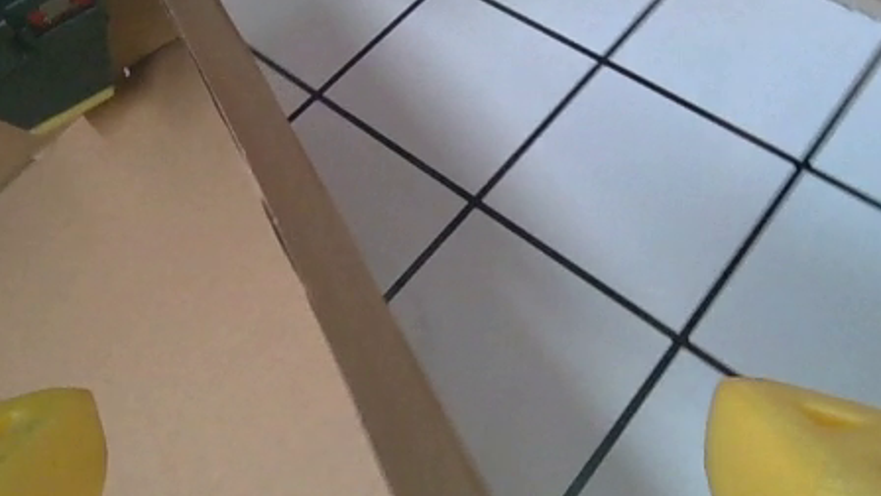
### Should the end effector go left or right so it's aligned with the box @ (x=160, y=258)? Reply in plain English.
For the box @ (x=160, y=258), it's left.

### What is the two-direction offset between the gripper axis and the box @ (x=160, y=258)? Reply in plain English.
It's 86 millimeters left and 96 millimeters down.

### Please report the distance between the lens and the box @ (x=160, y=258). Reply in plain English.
Looks like 288 millimeters.

